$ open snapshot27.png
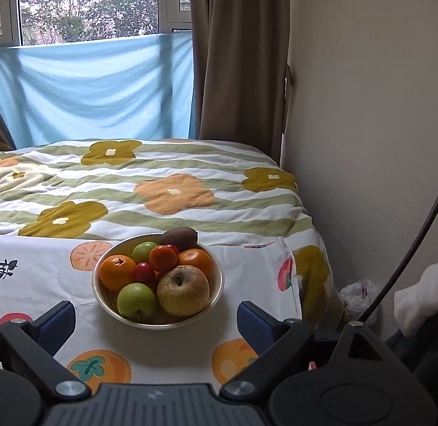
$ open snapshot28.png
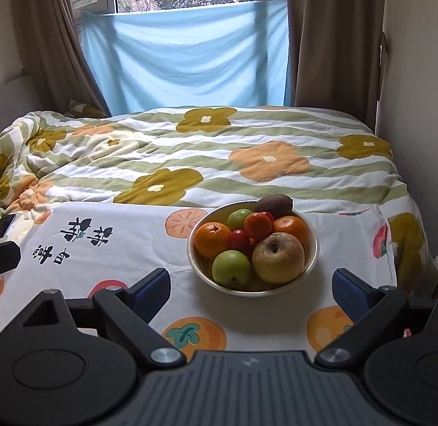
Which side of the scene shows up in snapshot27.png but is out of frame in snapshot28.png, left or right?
Right.

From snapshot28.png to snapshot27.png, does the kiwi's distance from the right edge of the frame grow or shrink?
Grow.

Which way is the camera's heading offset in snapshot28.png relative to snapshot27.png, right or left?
Left.

